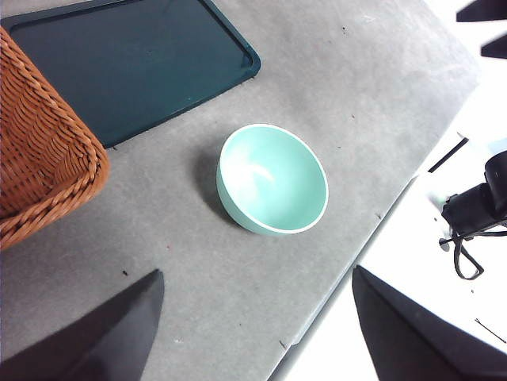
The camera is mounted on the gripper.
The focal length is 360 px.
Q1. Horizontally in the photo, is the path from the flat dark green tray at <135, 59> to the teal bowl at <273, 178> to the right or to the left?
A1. right

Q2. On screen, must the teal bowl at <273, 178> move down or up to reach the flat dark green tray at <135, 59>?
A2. up

